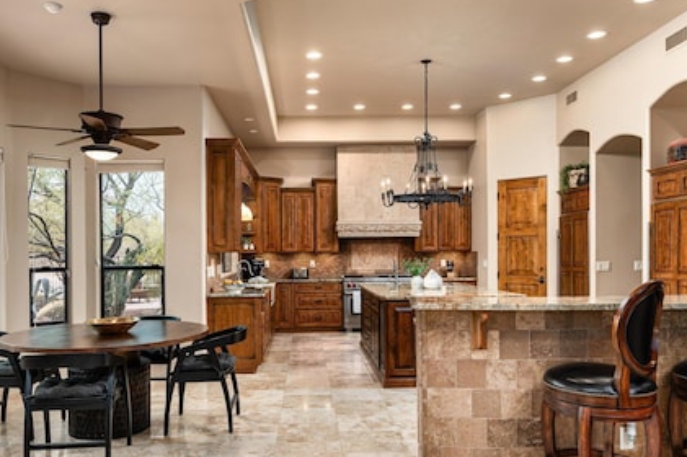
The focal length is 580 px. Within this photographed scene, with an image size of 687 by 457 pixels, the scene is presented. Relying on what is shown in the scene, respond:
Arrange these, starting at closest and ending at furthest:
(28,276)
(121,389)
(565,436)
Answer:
1. (565,436)
2. (121,389)
3. (28,276)

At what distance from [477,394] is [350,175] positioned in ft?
22.8

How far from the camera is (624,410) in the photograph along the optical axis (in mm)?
2518

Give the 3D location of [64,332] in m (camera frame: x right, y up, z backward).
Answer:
(-2.02, -0.75, -4.05)

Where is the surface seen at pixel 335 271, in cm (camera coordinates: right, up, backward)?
(-15, -77, -1014)

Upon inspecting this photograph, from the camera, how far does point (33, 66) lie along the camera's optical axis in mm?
5331

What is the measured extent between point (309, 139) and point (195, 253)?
3.97 meters

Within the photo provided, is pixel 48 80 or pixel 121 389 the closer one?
pixel 121 389

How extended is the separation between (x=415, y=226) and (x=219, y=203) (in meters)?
4.19

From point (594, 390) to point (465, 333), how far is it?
65 cm

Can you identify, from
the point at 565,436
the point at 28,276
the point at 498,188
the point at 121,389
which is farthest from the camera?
the point at 498,188

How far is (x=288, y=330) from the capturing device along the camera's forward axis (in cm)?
959

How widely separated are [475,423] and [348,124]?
277 inches

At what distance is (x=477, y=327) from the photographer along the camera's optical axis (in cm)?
293

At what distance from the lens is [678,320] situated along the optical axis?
312 centimetres

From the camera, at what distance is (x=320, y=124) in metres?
9.44

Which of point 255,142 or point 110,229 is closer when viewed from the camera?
point 110,229

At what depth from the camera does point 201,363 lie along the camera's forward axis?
4.20 m

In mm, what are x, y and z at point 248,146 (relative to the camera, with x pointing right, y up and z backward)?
(-1608, 1381, -9800)

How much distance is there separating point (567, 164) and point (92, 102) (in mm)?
6047

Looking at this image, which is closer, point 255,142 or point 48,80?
point 48,80

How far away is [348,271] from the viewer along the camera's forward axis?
1014cm

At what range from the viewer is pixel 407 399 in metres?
5.08
